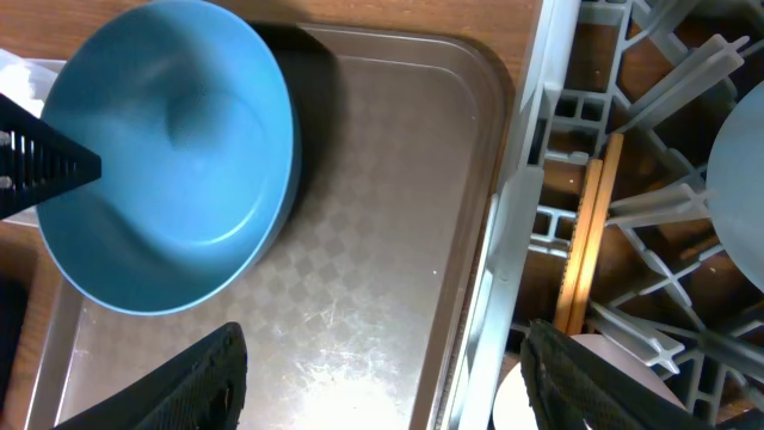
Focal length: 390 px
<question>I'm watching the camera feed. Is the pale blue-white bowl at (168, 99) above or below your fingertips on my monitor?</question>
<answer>Above</answer>
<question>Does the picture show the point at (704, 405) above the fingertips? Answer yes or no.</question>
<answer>No</answer>
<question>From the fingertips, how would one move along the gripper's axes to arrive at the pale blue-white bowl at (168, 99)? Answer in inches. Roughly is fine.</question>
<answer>left 6, up 1, forward 9</answer>
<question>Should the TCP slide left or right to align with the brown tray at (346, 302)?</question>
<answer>left</answer>
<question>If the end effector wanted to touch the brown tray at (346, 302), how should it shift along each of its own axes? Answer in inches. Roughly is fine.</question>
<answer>left 1, down 3, forward 5</answer>
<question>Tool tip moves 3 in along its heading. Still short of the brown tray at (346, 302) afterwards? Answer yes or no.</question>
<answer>Yes</answer>
